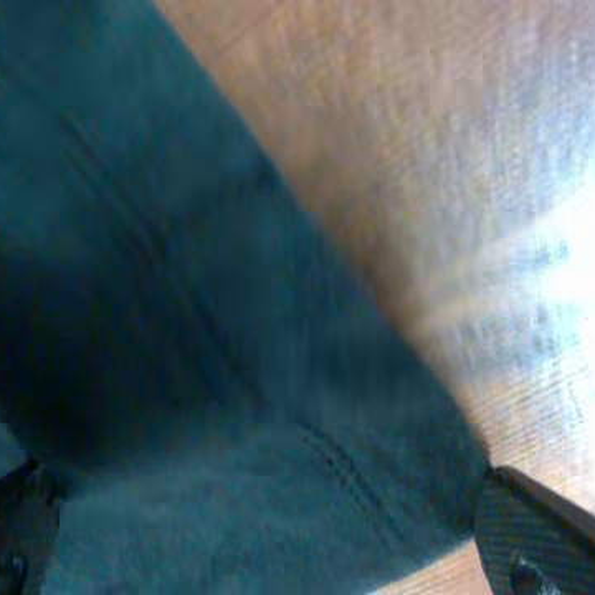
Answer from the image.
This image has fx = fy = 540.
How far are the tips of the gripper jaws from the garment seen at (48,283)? Approximately 53 mm
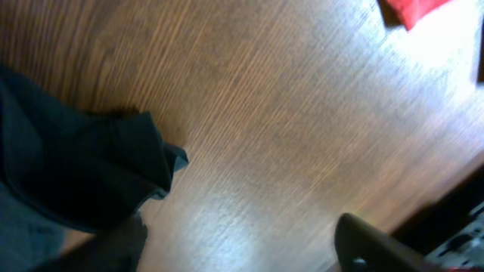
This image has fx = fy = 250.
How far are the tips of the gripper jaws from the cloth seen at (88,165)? Approximately 82 mm
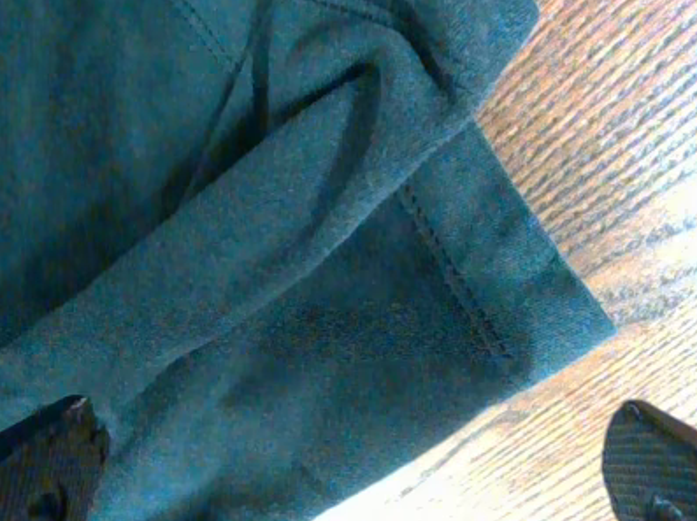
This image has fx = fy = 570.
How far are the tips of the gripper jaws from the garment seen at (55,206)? Approximately 116 mm
